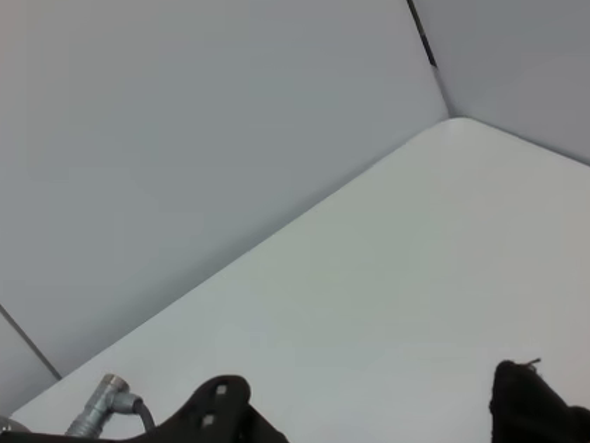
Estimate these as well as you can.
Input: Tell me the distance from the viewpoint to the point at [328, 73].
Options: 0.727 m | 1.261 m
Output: 0.727 m
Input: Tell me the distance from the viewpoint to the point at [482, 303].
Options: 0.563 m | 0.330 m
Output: 0.563 m
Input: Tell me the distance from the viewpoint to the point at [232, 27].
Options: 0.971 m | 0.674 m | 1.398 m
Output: 0.674 m
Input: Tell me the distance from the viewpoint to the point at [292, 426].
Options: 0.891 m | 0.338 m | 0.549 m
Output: 0.549 m
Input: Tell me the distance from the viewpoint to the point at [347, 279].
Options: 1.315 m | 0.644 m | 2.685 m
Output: 0.644 m
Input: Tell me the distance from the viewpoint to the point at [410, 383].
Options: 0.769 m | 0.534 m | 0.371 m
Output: 0.534 m
